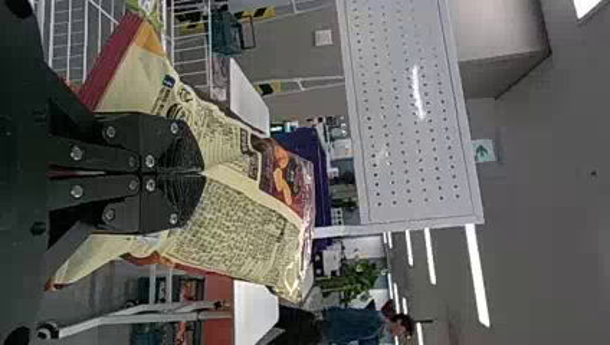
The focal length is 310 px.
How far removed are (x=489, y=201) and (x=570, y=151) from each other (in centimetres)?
117.9

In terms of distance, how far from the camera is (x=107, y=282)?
5.335 feet

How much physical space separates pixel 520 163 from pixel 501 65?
87.1cm

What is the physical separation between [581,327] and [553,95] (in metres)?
1.57

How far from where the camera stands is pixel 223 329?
2351 millimetres

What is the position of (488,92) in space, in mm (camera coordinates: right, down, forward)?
(1595, -701, 2769)

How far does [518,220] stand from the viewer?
2.70 metres

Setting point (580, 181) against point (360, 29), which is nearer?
point (360, 29)

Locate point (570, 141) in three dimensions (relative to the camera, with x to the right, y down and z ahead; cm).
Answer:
(170.4, -19.3, 202.2)

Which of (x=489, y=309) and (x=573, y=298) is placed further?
(x=489, y=309)

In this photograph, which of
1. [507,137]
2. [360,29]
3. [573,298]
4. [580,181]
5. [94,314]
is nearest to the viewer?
[360,29]

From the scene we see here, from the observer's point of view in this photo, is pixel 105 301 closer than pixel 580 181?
Yes

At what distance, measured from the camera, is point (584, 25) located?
1.83 meters

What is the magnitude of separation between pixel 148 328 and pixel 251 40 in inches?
82.69

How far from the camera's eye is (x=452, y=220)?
486 millimetres

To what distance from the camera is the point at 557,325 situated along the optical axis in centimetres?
230.3

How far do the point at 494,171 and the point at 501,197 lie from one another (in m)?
0.26

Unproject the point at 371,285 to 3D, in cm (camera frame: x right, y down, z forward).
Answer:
(160.6, 295.5, 805.5)

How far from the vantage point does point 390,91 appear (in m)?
0.53

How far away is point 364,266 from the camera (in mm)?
8271

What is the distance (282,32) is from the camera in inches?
96.62

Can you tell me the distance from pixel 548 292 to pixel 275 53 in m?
2.80

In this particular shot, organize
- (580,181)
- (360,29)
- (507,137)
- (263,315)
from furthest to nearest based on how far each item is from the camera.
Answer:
(507,137), (580,181), (263,315), (360,29)
